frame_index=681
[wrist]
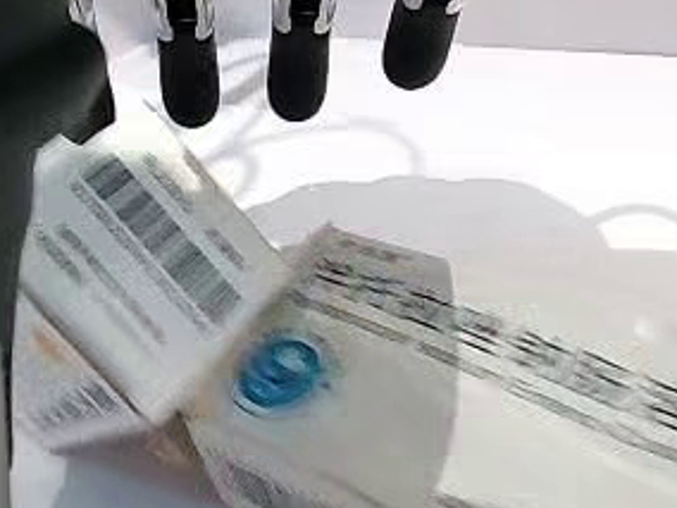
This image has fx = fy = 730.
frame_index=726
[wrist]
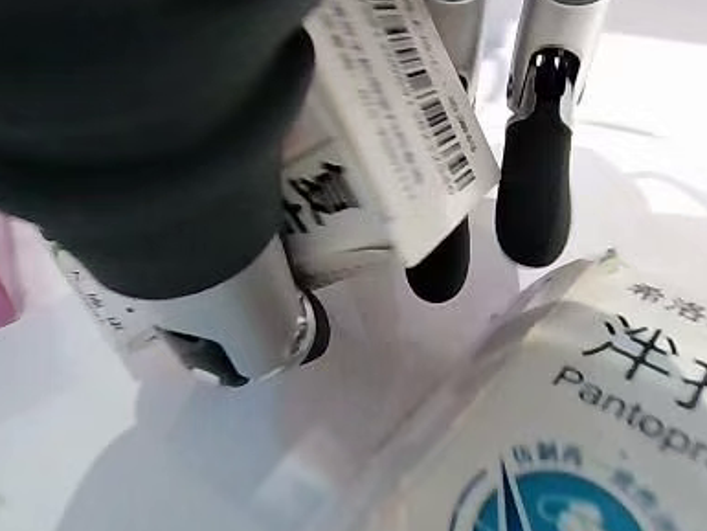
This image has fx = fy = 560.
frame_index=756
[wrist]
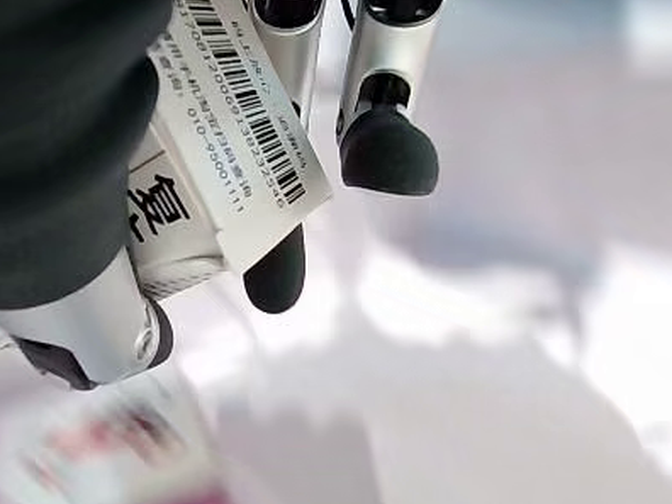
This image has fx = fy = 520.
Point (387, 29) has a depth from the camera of 3.7 inches.
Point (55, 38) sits 1.4 inches from the camera.
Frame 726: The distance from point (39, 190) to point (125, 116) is 0.4 inches.
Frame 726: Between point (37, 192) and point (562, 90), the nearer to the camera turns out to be point (37, 192).
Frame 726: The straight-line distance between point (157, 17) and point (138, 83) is 0.2 inches.
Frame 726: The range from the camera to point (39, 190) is 1.7 inches.
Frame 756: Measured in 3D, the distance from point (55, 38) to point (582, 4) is 7.1 inches.
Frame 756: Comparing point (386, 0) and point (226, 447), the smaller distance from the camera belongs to point (386, 0).
